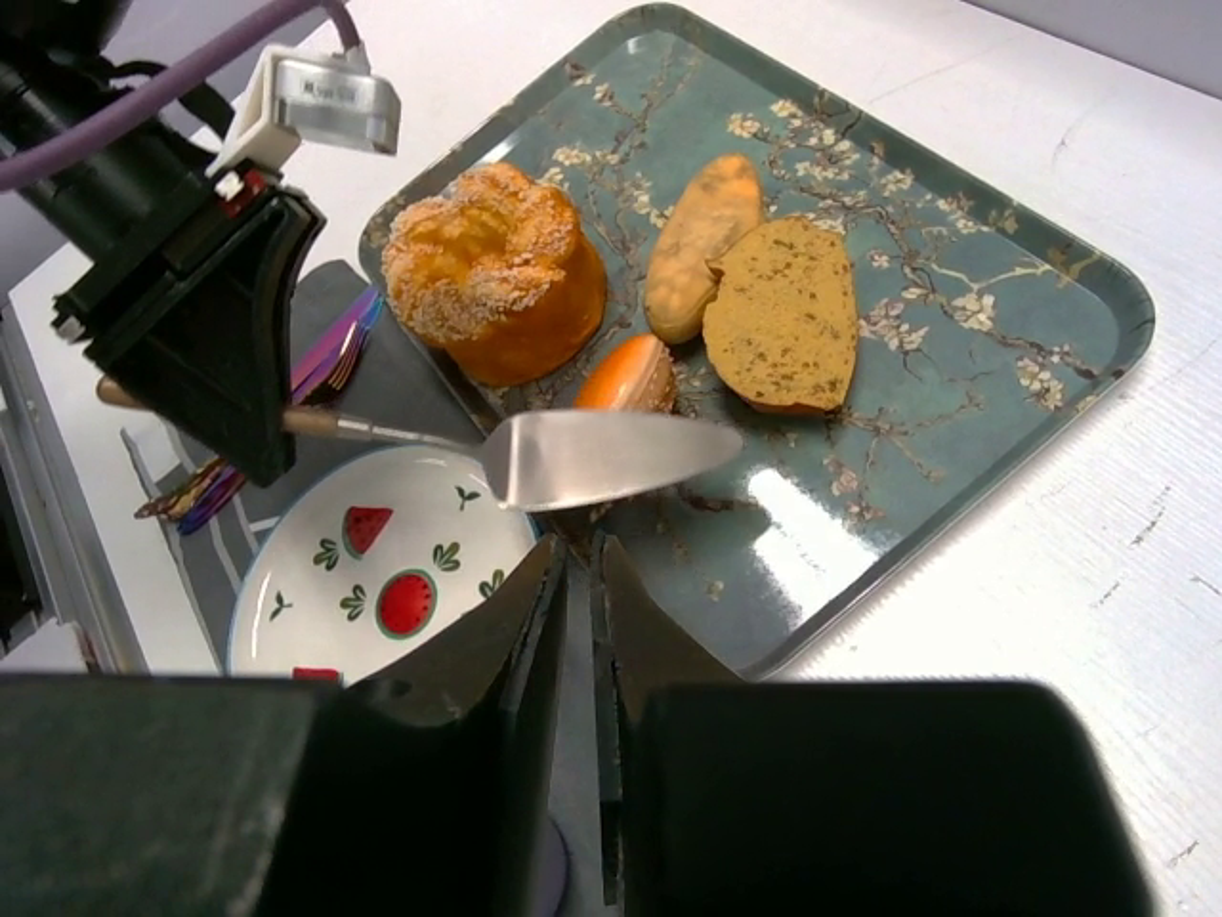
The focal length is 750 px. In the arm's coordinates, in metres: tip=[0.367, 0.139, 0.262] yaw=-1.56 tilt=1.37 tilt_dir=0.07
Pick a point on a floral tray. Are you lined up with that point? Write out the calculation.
Floral tray: pixel (993, 268)
Where the gripper would land if lowered straight down: (742, 726)
Error right in the picture: about 0.155 m
Error up in the picture: about 0.229 m
Picture right, in the arm's axes = (cos(yaw), sin(yaw)) = (cos(-1.56), sin(-1.56)) = (0.011, -1.000)
Picture up, in the arm's axes = (-sin(yaw), cos(yaw)) = (1.000, 0.011)
Move = error right * picture right + error up * picture up = 0.155 * (0.011, -1.000) + 0.229 * (1.000, 0.011) = (0.231, -0.152) m
New position = tip + move = (0.367, 0.139) + (0.231, -0.152) = (0.598, -0.013) m
Length of the move = sqrt(0.231^2 + (-0.152)^2) = 0.277 m
Lined up (within 0.02 m)? 0.277 >= 0.02, so no
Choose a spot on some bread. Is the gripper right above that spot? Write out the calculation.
Bread: pixel (699, 245)
Where the gripper would land if lowered straight down: (742, 726)
Error right in the picture: about 0.003 m
Error up in the picture: about 0.249 m
Picture right, in the arm's axes = (cos(yaw), sin(yaw)) = (cos(-1.56), sin(-1.56)) = (0.011, -1.000)
Picture up, in the arm's axes = (-sin(yaw), cos(yaw)) = (1.000, 0.011)
Move = error right * picture right + error up * picture up = 0.003 * (0.011, -1.000) + 0.249 * (1.000, 0.011) = (0.249, 0.000) m
New position = tip + move = (0.367, 0.139) + (0.249, 0.000) = (0.616, 0.139) m
Length of the move = sqrt(0.249^2 + 0.000^2) = 0.249 m
Lined up (within 0.02 m)? 0.249 >= 0.02, so no
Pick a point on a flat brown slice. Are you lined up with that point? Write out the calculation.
Flat brown slice: pixel (783, 316)
Where the gripper would land if lowered straight down: (742, 726)
Error right in the picture: about 0.042 m
Error up in the picture: about 0.199 m
Picture right, in the arm's axes = (cos(yaw), sin(yaw)) = (cos(-1.56), sin(-1.56)) = (0.011, -1.000)
Picture up, in the arm's axes = (-sin(yaw), cos(yaw)) = (1.000, 0.011)
Move = error right * picture right + error up * picture up = 0.042 * (0.011, -1.000) + 0.199 * (1.000, 0.011) = (0.199, -0.040) m
New position = tip + move = (0.367, 0.139) + (0.199, -0.040) = (0.566, 0.099) m
Length of the move = sqrt(0.199^2 + (-0.040)^2) = 0.203 m
Lined up (within 0.02 m)? 0.203 >= 0.02, so no
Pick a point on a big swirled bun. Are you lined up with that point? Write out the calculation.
Big swirled bun: pixel (493, 268)
Where the gripper would land if lowered straight down: (742, 726)
Error right in the picture: about -0.115 m
Error up in the picture: about 0.248 m
Picture right, in the arm's axes = (cos(yaw), sin(yaw)) = (cos(-1.56), sin(-1.56)) = (0.011, -1.000)
Picture up, in the arm's axes = (-sin(yaw), cos(yaw)) = (1.000, 0.011)
Move = error right * picture right + error up * picture up = -0.115 * (0.011, -1.000) + 0.248 * (1.000, 0.011) = (0.247, 0.118) m
New position = tip + move = (0.367, 0.139) + (0.247, 0.118) = (0.614, 0.257) m
Length of the move = sqrt(0.247^2 + 0.118^2) = 0.274 m
Lined up (within 0.02 m)? 0.274 >= 0.02, so no
